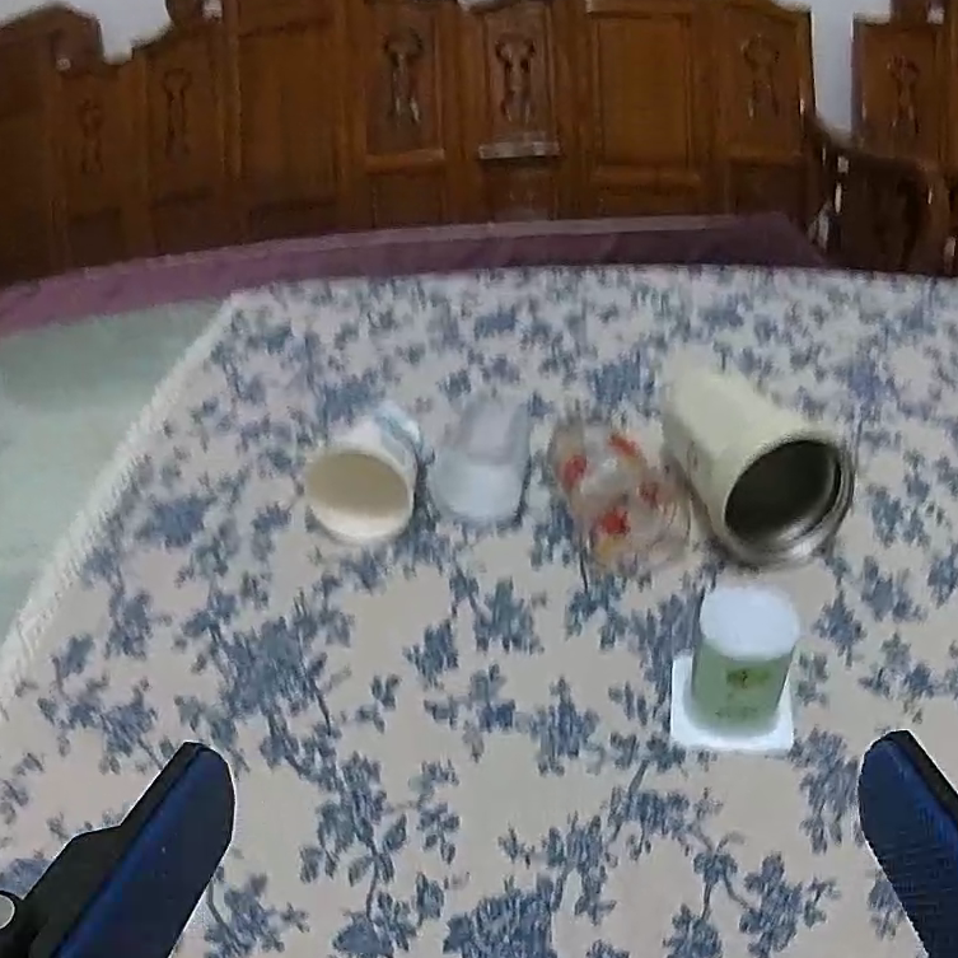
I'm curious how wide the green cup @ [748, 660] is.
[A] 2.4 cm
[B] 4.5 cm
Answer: B
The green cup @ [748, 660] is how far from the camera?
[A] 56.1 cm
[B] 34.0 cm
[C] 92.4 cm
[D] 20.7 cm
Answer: B
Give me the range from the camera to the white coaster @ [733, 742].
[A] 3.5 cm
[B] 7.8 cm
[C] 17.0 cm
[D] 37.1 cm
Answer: D
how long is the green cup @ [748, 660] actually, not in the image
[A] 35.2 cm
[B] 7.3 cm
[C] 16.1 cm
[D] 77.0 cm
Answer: B
